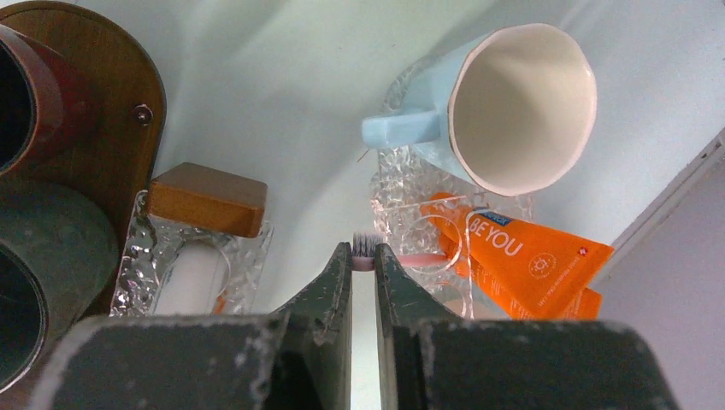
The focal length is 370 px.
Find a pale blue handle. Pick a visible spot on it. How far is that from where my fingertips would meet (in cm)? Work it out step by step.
Where the fingertips would meet: at (364, 249), depth ≈ 14.9 cm
Pale blue handle: at (396, 130), depth ≈ 17.9 cm
Ahead = object depth − fingertip depth = 17.9 − 14.9 = 3.0 cm
Right of the fingertips ≈ 1.6 cm
Down from the fingertips ≈ -5.4 cm
Straight-line distance = √(ahead² + right² + down²) = √(3.0² + 1.6² + (-5.4)²) = 6.4 cm
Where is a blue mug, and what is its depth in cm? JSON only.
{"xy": [494, 117], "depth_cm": 24.2}
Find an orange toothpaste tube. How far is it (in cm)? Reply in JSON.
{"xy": [542, 260], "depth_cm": 18.8}
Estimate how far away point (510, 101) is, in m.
0.225
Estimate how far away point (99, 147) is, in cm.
22.1
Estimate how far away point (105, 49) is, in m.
0.210
